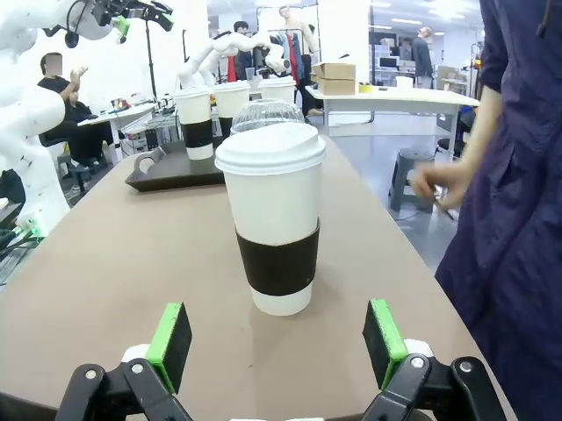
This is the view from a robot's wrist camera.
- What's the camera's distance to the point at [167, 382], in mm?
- 96mm or so.
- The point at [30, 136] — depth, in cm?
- Estimated at 62.6cm.
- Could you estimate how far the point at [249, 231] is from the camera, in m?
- 0.256m from the camera.
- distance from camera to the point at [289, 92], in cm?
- I'd estimate 70.3cm.
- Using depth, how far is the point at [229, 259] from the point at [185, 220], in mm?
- Around 137mm, point to point.
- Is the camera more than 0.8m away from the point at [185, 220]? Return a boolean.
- False
